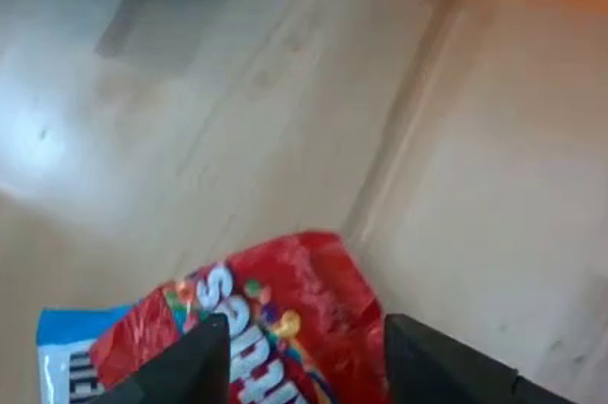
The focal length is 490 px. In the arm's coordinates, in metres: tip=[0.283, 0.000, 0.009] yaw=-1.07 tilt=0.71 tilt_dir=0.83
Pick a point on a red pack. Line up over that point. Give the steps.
Red pack: at (275, 373)
Going straight down, the gripper lands at: (315, 339)
Error right in the image: about -0.010 m
Error up in the image: about -0.008 m
Image right, in the arm's axes = (cos(yaw), sin(yaw)) = (cos(-1.07), sin(-1.07)) = (0.480, -0.877)
Image up, in the arm's axes = (-sin(yaw), cos(yaw)) = (0.877, 0.480)
Move = error right * image right + error up * image up = -0.010 * (0.480, -0.877) + (-0.008) * (0.877, 0.480) = (-0.012, 0.005) m
Goal = tip + move = (0.283, 0.000) + (-0.012, 0.005) = (0.271, 0.005) m
Distance to move = sqrt((-0.012)^2 + 0.005^2) = 0.013 m
Lined up already (within 0.02 m)? 0.013 < 0.02, so yes
